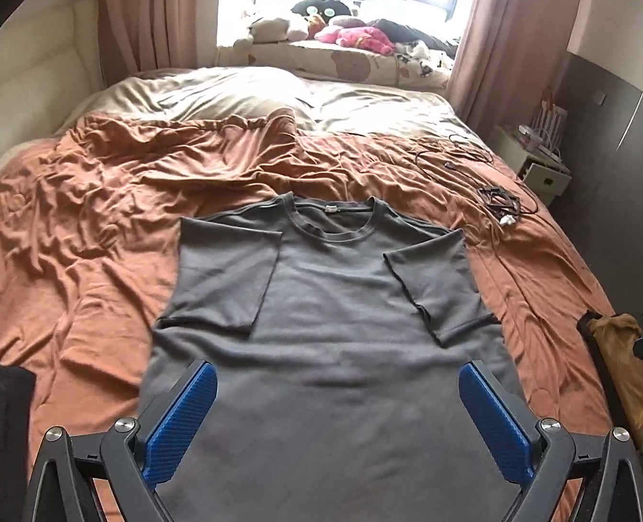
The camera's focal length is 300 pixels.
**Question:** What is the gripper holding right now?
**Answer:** The gripper isn't holding anything; its jaws are open and empty.

**Question:** between pixel [560, 355] and the spot at pixel [501, 203] which is further from camera
**Answer:** spot at pixel [501, 203]

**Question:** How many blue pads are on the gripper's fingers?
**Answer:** There are two blue pads, one on each finger.

**Question:** Tell me the distance from the viewpoint to the grey T-shirt at pixel [333, 327]. In cm, please. Just the number.
**Answer:** 41.5

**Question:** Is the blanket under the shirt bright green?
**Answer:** No, the blanket under the shirt is a rusty orange colour.

